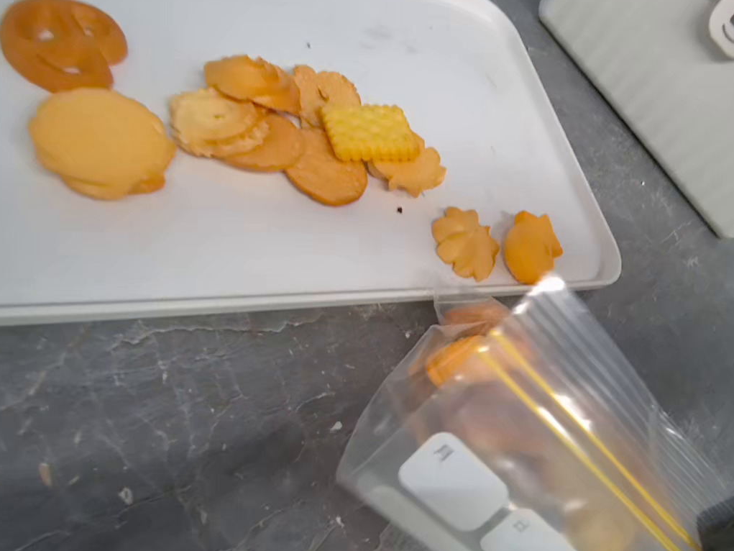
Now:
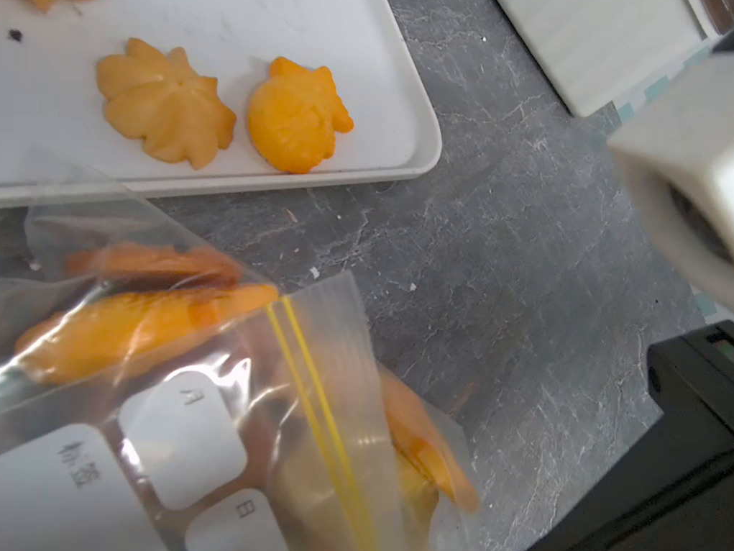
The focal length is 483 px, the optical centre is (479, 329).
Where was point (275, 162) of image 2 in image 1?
[519, 277]
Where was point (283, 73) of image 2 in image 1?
[524, 220]
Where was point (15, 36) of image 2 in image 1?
[399, 210]
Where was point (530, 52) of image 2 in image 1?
[680, 189]
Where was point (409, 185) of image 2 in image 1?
[597, 293]
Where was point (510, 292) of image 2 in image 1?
[676, 380]
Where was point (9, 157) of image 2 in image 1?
[398, 275]
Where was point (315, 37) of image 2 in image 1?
[535, 194]
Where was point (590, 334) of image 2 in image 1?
out of view
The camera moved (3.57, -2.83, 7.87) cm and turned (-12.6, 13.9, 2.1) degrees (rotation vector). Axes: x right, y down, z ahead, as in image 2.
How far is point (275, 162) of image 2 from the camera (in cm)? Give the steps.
Same point in image 1: (519, 277)
Lens distortion: small, but non-square pixels can throw off triangulation
Depth by eye ~ 19.5 cm
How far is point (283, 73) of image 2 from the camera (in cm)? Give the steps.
Same point in image 1: (524, 220)
Lens distortion: small, but non-square pixels can throw off triangulation
Depth by eye ~ 20.3 cm
